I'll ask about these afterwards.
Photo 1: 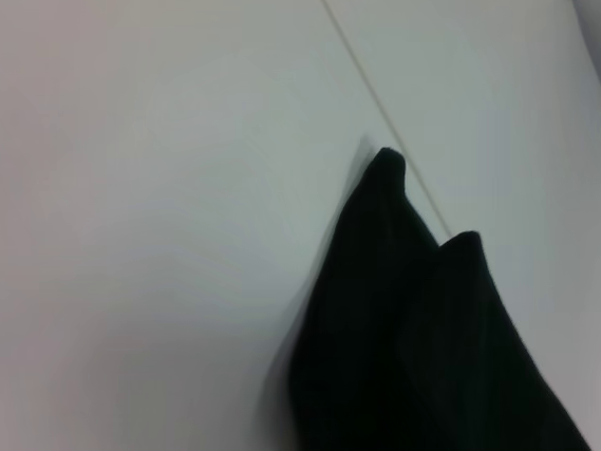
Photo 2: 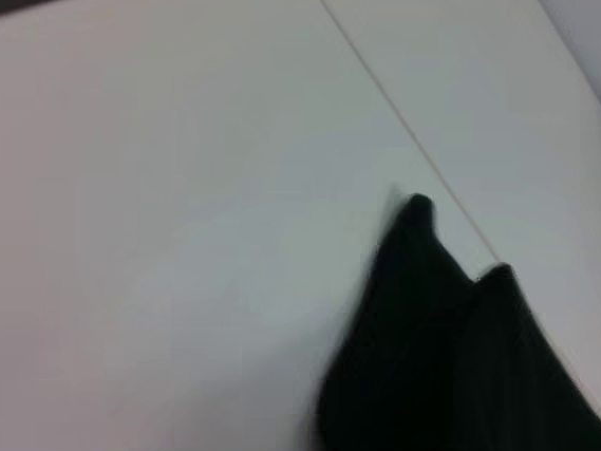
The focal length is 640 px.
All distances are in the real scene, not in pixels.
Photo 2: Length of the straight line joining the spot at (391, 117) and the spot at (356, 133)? 4.7 centimeters
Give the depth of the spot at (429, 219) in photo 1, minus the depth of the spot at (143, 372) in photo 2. 15.4 centimeters
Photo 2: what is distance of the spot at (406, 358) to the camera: 24.7 centimeters
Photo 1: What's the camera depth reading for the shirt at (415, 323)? 25.9 centimeters
